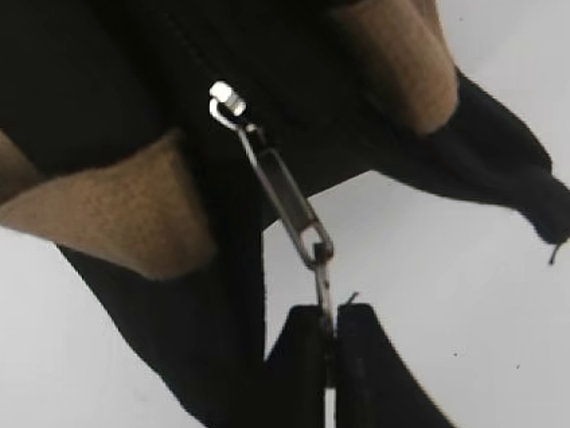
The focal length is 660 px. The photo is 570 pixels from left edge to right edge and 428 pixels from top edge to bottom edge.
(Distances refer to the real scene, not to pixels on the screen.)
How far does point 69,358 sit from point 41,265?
0.140 ft

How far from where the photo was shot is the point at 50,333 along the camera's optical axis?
0.291 meters

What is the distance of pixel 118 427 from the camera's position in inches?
11.90

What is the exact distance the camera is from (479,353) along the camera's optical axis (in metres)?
0.304

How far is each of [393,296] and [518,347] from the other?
6.8 cm

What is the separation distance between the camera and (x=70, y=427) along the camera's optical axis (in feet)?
0.988

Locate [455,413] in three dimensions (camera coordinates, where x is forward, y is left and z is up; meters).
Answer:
(0.311, -0.082, -0.096)

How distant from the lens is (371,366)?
9.4 cm

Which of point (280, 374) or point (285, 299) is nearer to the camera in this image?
point (280, 374)

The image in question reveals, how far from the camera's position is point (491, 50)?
0.274 meters

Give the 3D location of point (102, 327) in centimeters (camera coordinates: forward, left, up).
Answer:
(29.2, 7.8, -4.9)

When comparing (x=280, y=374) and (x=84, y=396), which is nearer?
(x=280, y=374)

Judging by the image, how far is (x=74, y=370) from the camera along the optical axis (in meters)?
0.296

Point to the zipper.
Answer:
[292,211]

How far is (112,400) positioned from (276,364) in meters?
0.224

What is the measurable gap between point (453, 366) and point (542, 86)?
133 mm

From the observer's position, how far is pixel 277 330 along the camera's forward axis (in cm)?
29.9
